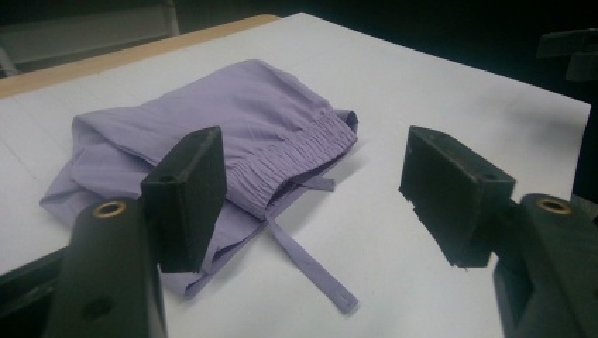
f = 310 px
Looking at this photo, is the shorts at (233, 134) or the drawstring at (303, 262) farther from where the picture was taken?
shorts

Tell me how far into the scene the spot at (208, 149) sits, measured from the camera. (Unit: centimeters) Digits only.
9.2

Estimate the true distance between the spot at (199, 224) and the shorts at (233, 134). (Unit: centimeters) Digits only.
17.7

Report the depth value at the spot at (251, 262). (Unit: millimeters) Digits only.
200

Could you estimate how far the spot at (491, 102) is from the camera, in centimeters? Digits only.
39.4

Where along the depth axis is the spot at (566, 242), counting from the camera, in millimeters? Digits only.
61

